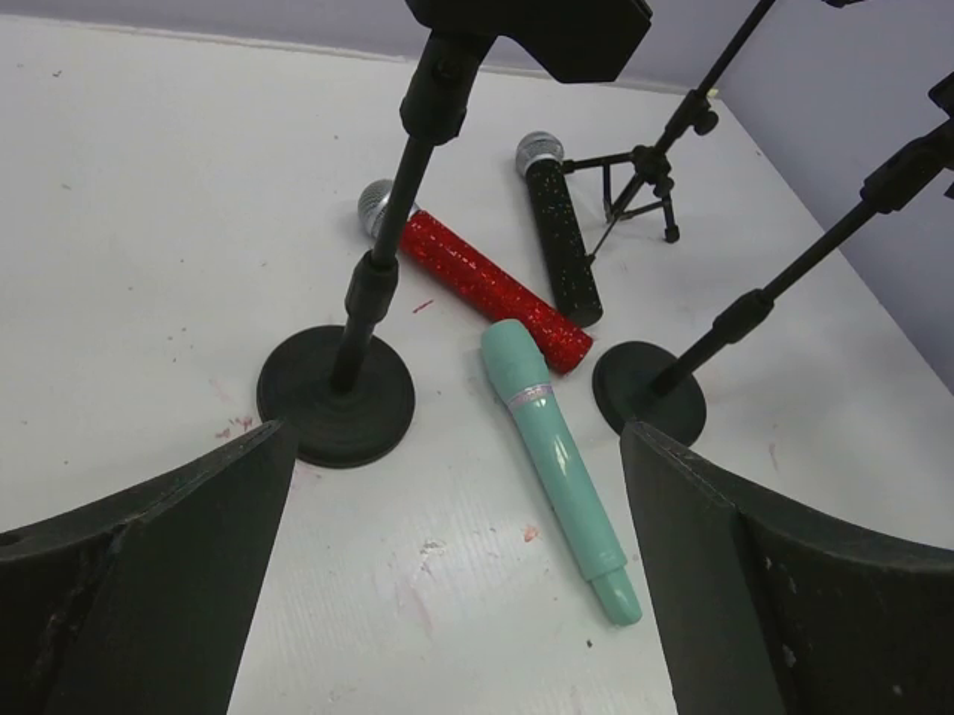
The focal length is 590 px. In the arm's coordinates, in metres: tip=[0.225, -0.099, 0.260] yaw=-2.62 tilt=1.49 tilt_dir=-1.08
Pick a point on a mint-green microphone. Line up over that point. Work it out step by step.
Mint-green microphone: pixel (515, 364)
Going straight down, the gripper lands at: (326, 626)
Offset right in the image ≈ 0.107 m
Offset up in the image ≈ 0.185 m
Image right, in the arm's axes = (cos(yaw), sin(yaw)) = (cos(-2.62), sin(-2.62)) = (-0.867, -0.498)
Image up, in the arm's axes = (-sin(yaw), cos(yaw)) = (0.498, -0.867)
Move = offset right × image right + offset up × image up = 0.107 × (-0.867, -0.498) + 0.185 × (0.498, -0.867) = (-0.001, -0.214) m
Goal = tip + move = (0.225, -0.099) + (-0.001, -0.214) = (0.224, -0.313) m
Distance to move = √((-0.001)² + (-0.214)²) = 0.214 m
Lined up to begin with (within 0.02 m)? 0.214 ≥ 0.02, so no
